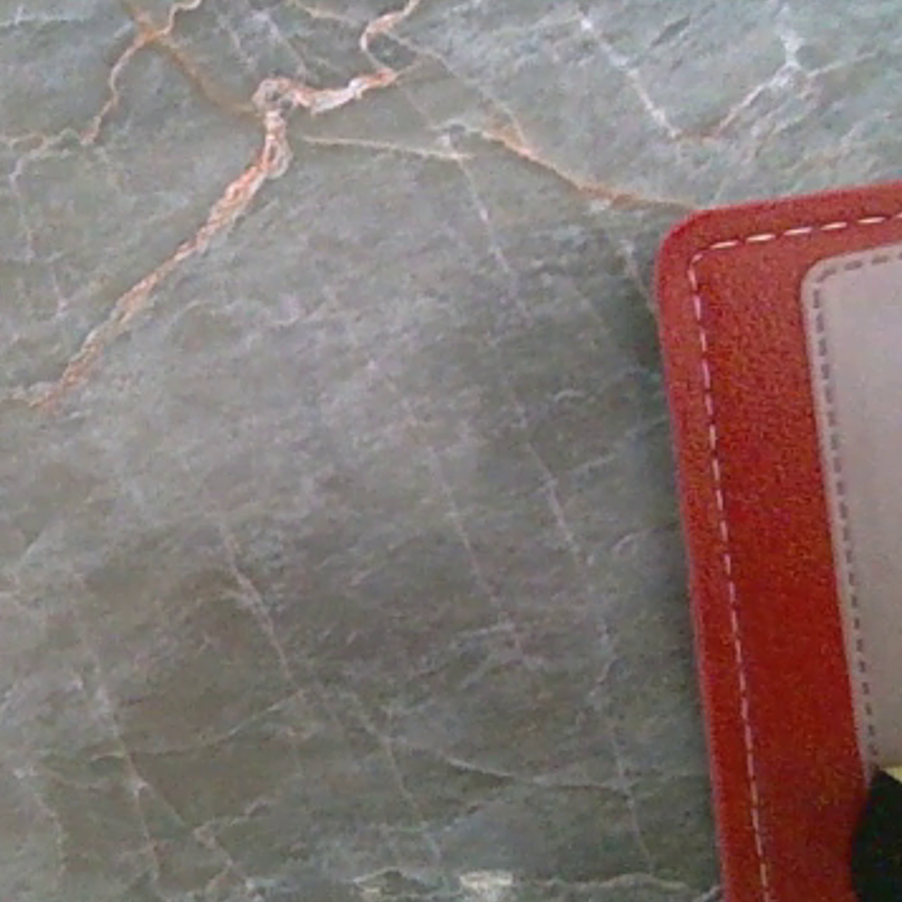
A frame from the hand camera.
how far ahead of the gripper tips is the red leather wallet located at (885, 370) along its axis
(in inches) 0.7 inches
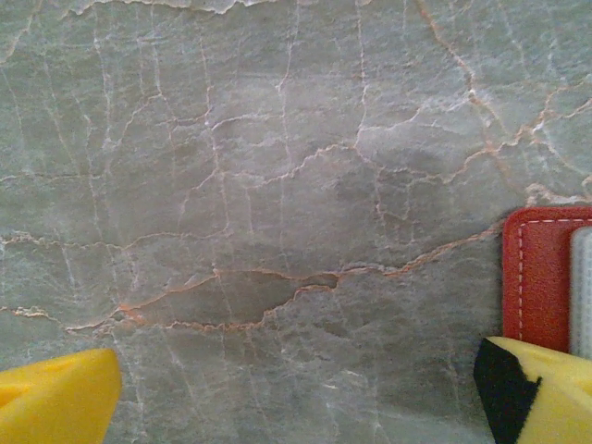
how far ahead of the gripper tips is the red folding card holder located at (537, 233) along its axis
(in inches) 0.5 inches
